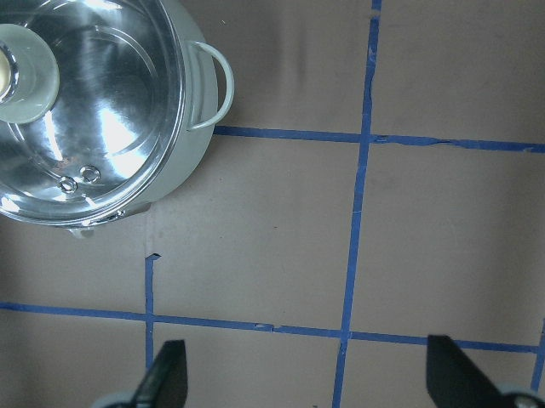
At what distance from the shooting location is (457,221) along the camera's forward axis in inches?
17.58

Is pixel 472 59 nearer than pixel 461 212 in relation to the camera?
Yes

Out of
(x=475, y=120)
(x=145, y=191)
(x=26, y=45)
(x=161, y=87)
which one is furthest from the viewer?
(x=475, y=120)

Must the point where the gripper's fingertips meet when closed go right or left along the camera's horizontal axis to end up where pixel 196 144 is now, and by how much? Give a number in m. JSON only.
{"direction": "left", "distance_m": 0.087}

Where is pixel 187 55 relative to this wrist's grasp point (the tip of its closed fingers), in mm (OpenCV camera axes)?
(-83, -177, 156)

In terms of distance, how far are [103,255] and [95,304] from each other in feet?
0.220

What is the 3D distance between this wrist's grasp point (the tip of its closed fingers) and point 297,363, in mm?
362

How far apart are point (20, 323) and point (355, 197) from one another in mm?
457

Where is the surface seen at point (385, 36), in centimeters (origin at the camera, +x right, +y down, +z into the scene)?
(11.4, -17.5, 41.7)

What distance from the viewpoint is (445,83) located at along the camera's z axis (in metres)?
0.421

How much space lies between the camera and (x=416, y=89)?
424mm

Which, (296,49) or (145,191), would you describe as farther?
(296,49)

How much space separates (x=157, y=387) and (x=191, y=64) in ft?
0.875

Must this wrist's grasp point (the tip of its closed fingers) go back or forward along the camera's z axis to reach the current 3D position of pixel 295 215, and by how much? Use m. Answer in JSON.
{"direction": "forward", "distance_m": 0.299}

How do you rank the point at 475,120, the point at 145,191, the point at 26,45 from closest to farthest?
1. the point at 26,45
2. the point at 145,191
3. the point at 475,120

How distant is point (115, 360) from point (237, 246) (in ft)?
0.743

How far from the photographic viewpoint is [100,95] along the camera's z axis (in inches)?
16.16

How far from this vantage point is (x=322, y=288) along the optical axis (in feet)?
1.549

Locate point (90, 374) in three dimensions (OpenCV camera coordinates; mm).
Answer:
(-246, 228, 515)

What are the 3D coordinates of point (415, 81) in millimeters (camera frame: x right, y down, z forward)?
(148, -130, 422)

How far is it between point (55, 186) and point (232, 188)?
179mm

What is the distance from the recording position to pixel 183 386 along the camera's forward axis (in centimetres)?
14.1

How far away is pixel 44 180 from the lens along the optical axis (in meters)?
0.382

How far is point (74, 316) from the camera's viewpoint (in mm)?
502

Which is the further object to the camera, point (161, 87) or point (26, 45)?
point (161, 87)

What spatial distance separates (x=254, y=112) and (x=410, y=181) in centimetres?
19.2

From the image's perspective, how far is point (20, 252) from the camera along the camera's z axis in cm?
49.1
